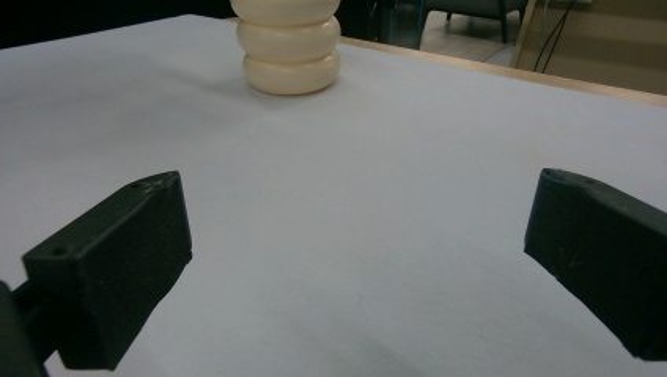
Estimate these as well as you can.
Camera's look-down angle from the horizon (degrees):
38 degrees
